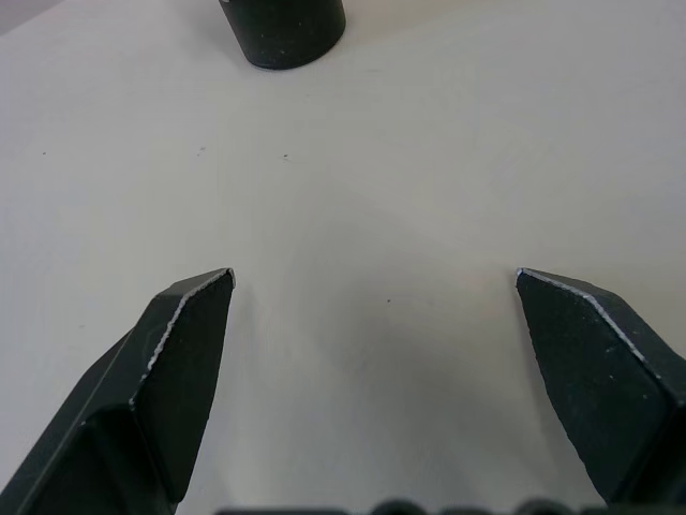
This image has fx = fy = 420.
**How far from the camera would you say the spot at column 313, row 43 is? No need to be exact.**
approximately 0.18 m

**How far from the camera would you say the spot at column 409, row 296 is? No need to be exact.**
approximately 0.11 m

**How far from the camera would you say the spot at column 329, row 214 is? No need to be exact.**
approximately 0.13 m

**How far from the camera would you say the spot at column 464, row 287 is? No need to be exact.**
approximately 0.11 m

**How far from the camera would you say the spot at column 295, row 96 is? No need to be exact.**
approximately 0.17 m

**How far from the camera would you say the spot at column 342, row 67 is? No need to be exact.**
approximately 0.17 m

